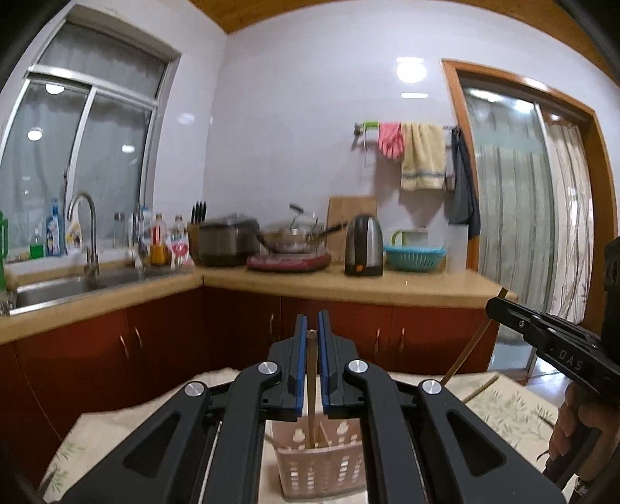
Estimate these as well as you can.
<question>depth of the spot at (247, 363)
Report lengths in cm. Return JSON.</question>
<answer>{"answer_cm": 87}</answer>
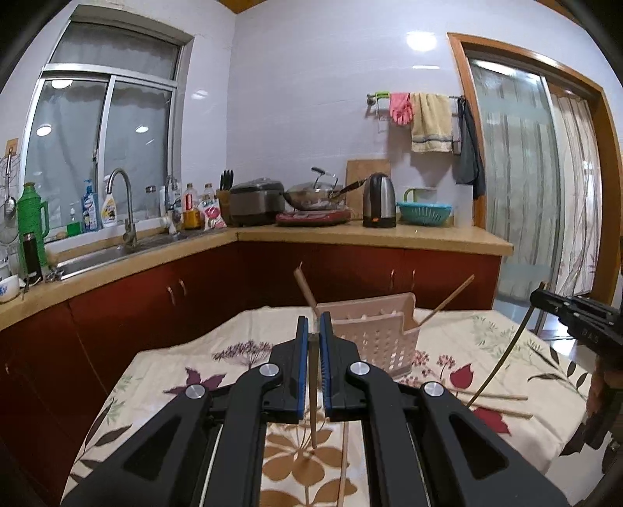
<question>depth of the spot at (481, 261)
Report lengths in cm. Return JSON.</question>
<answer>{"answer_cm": 68}</answer>
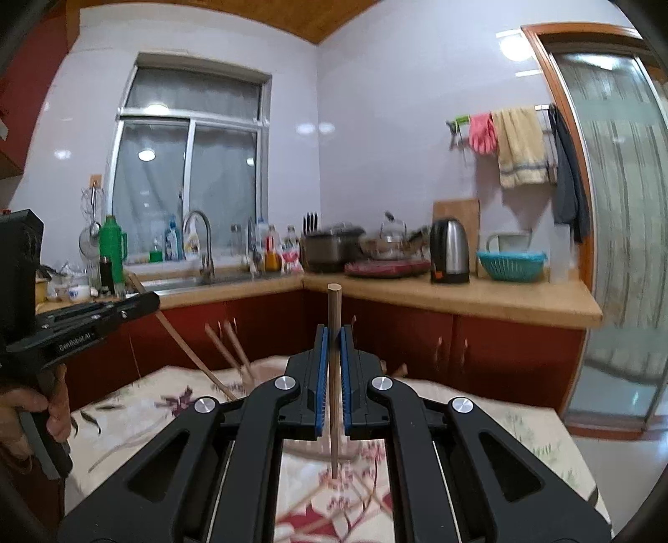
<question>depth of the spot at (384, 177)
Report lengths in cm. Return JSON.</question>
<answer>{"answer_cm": 146}</answer>
